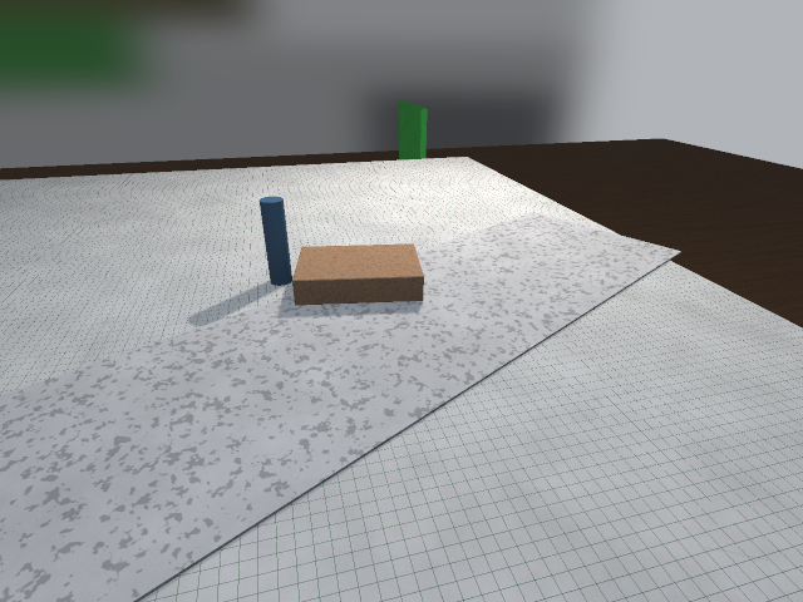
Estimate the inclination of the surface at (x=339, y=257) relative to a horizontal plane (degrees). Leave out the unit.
0

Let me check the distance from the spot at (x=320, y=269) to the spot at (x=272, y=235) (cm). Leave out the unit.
5.9

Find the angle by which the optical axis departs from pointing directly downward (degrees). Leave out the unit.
62

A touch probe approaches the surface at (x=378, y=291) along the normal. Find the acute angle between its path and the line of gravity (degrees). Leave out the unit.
90

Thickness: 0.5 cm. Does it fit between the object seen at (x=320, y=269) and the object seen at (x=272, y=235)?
yes

